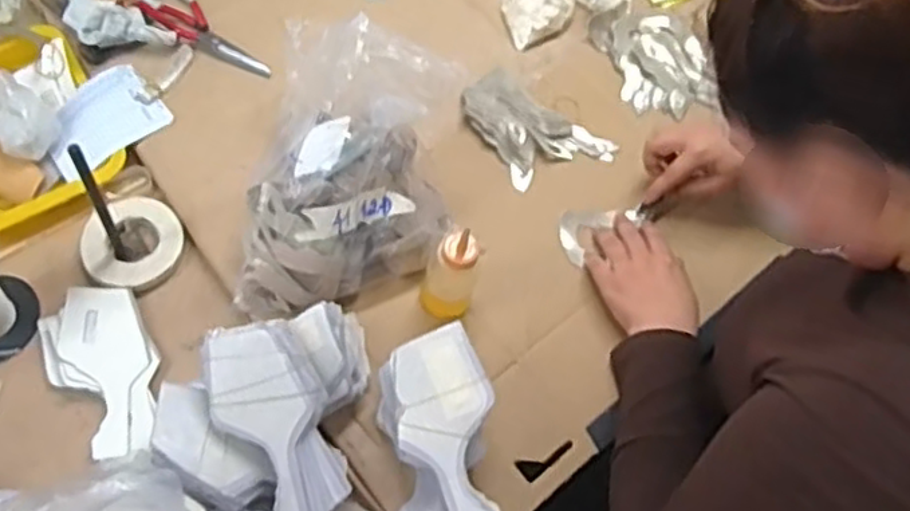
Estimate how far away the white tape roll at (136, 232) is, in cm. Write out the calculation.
Edges: (79, 244), (185, 244)
Actual size: about 11.5 cm
Size in pixels = 185 - 79 = 106 px
Focal length: about 820 px
Depth = focal length * actual size / size in pixels = 820 * 11.5 / 106 = 89.0 cm
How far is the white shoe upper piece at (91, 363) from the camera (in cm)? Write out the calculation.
Edges: (71, 288), (144, 451)
Actual size: about 18.0 cm
Size in pixels = sqrt((144 - 71)^2 + (451 - 288)^2) = 179 px
Depth = focal length * actual size / size in pixels = 820 * 18.0 / 179 = 82.5 cm
